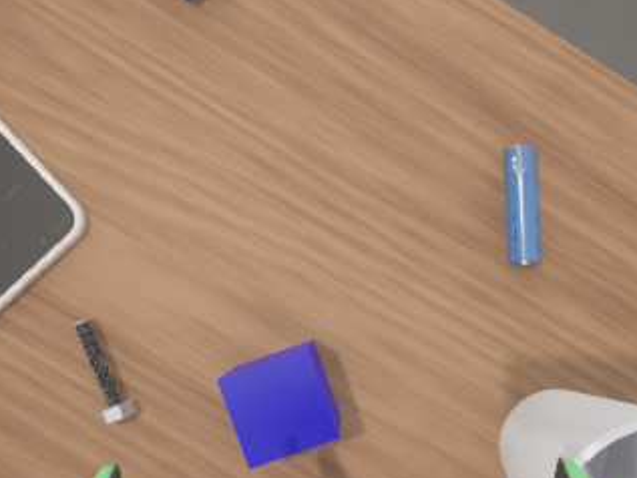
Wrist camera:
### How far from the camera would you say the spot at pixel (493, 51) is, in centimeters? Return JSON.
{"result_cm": 29.5}

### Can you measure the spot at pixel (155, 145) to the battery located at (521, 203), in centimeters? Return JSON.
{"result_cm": 16.3}

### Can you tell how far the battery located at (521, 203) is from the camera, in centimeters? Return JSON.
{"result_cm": 27.7}

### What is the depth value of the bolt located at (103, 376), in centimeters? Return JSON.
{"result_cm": 28.8}

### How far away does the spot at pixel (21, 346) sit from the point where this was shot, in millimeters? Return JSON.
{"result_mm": 299}

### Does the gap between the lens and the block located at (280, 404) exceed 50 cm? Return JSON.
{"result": false}

